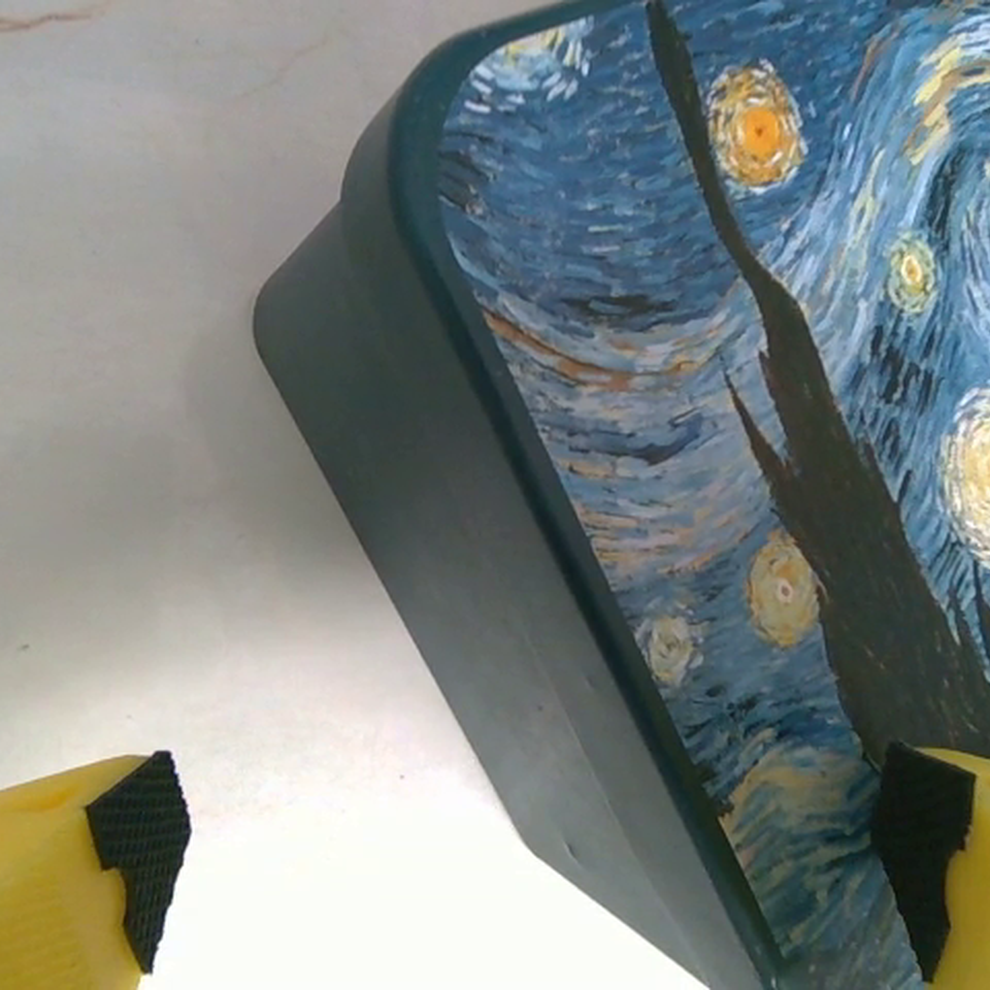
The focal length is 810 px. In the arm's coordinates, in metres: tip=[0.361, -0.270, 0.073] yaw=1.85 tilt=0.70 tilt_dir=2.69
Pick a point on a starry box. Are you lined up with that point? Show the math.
Starry box: pixel (724, 411)
Where the gripper would land if it went straight down: (379, 701)
Error right in the picture ≈ 0.010 m
Error up in the picture ≈ 0.042 m
Picture right, in the arm's axes = (cos(yaw), sin(yaw)) = (cos(1.85), sin(1.85)) = (-0.276, 0.961)
Picture up, in the arm's axes = (-sin(yaw), cos(yaw)) = (-0.961, -0.276)
Move = error right × picture right + error up × picture up = 0.010 × (-0.276, 0.961) + 0.042 × (-0.961, -0.276) = (-0.043, -0.002) m
Target = tip + move = (0.361, -0.270) + (-0.043, -0.002) = (0.318, -0.272) m
Length of the move = √((-0.043)² + (-0.002)²) = 0.043 m
Lined up (within 0.02 m)? 0.043 ≥ 0.02, so no
